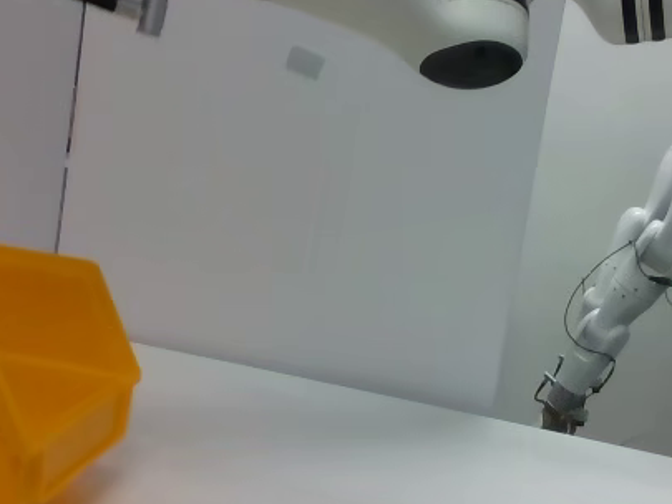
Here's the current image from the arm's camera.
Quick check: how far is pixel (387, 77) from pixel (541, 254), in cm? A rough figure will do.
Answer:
Roughly 182 cm.
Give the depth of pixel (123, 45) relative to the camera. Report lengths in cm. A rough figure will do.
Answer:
Roughly 87 cm.
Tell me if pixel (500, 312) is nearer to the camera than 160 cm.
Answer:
Yes.
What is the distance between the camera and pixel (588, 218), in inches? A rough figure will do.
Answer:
Roughly 100 in.
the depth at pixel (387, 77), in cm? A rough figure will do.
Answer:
Roughly 83 cm.
